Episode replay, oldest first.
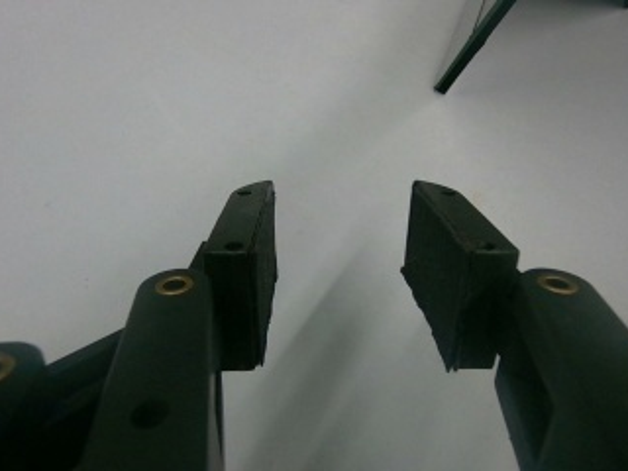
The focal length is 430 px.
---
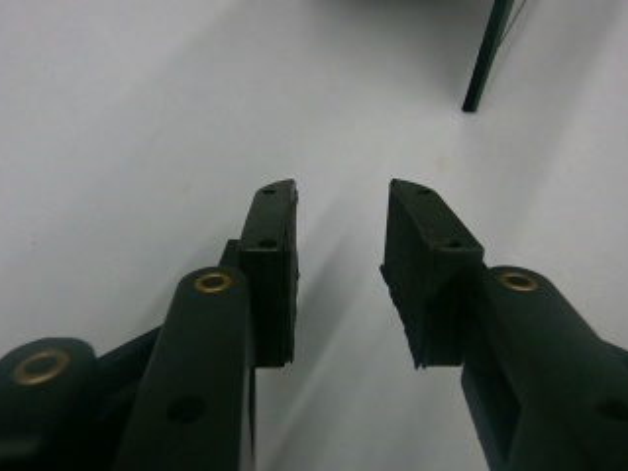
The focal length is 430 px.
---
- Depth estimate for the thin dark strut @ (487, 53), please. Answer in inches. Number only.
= 6.5
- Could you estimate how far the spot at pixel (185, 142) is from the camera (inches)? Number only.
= 5.7
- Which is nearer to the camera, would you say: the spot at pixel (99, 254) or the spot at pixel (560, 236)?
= spot at pixel (99, 254)
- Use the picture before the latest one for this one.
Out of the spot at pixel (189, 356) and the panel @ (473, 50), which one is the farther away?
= panel @ (473, 50)
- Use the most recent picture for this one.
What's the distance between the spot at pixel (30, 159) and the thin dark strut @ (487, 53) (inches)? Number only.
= 6.6
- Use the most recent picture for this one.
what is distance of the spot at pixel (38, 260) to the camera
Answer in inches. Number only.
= 4.8
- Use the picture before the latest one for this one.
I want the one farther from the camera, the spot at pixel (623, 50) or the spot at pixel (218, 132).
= spot at pixel (623, 50)
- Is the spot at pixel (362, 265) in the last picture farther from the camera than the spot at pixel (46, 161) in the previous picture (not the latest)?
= No
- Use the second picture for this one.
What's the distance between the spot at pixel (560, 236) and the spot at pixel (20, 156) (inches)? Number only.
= 7.2
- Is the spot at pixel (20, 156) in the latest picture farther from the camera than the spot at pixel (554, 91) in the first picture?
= No
